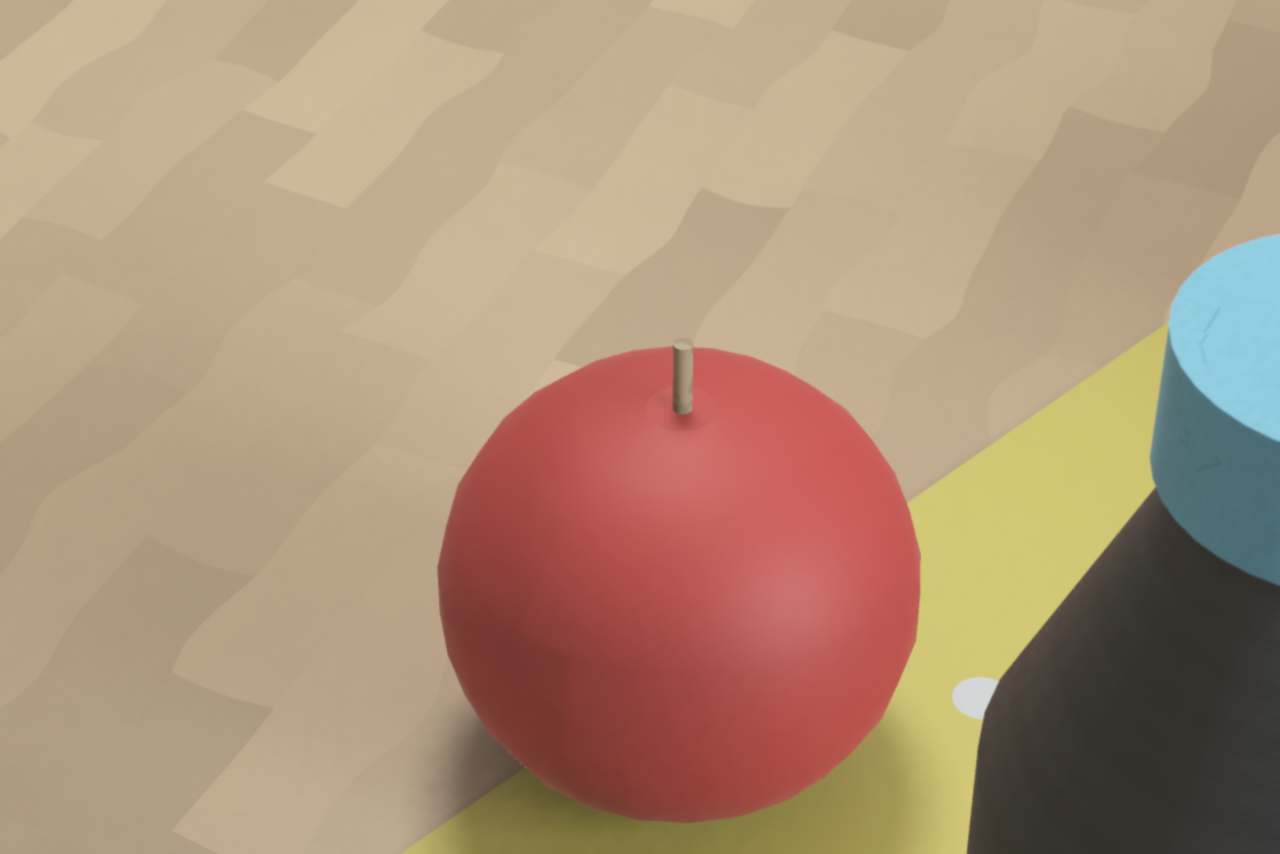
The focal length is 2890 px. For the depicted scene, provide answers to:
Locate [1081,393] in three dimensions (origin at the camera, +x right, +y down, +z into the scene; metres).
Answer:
(0.071, -0.005, 0.464)

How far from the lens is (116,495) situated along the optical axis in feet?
1.457

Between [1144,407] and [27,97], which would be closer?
[1144,407]

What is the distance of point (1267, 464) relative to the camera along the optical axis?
0.212 meters

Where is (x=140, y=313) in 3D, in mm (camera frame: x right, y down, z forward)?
(-83, -19, 481)

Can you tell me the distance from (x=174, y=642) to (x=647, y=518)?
0.312 ft

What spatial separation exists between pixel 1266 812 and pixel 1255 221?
292mm

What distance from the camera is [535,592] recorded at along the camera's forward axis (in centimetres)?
35.8

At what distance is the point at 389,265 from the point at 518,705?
145mm

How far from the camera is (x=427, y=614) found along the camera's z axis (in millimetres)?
423

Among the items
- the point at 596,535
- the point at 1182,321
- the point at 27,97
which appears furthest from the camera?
the point at 27,97

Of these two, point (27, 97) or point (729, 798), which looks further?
point (27, 97)

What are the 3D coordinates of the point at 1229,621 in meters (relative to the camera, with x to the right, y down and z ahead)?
(0.045, 0.015, 0.223)

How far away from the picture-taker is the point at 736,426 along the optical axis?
1.193ft

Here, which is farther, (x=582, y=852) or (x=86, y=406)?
(x=86, y=406)

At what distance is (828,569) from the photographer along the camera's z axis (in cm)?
35.8

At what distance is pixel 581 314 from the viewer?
0.481 metres

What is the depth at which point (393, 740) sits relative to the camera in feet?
1.321

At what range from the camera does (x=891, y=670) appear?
0.371 meters

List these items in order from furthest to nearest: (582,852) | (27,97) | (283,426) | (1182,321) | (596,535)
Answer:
(27,97)
(283,426)
(582,852)
(596,535)
(1182,321)

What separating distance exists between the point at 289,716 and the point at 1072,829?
191 mm

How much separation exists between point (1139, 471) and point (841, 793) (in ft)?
0.281

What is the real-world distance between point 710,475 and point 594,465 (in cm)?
1.5
